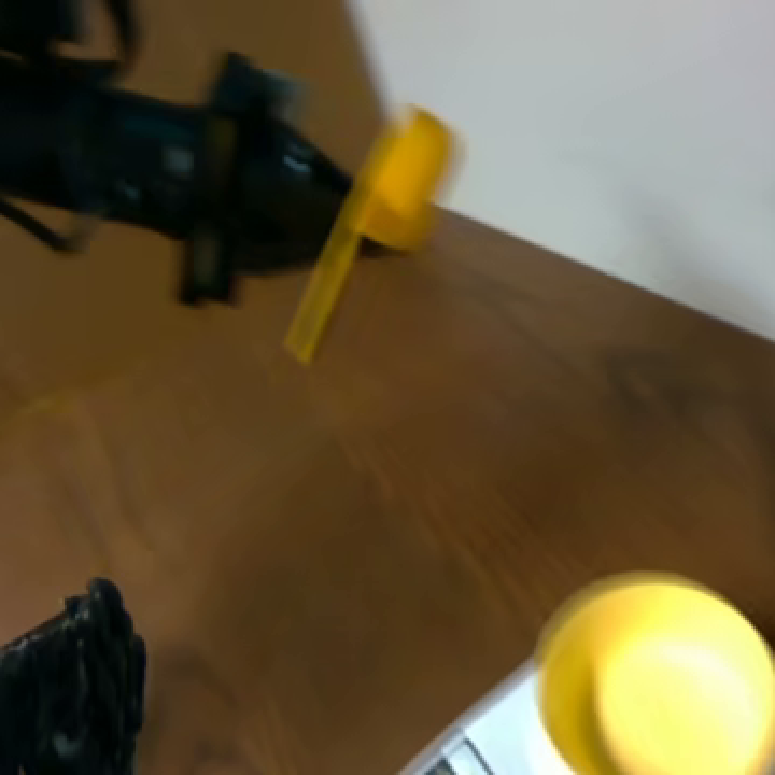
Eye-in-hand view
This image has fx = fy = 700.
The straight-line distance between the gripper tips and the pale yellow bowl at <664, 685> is 13.1 inches.
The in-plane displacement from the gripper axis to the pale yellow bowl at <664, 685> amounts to 4.3 inches right and 9.3 inches down.
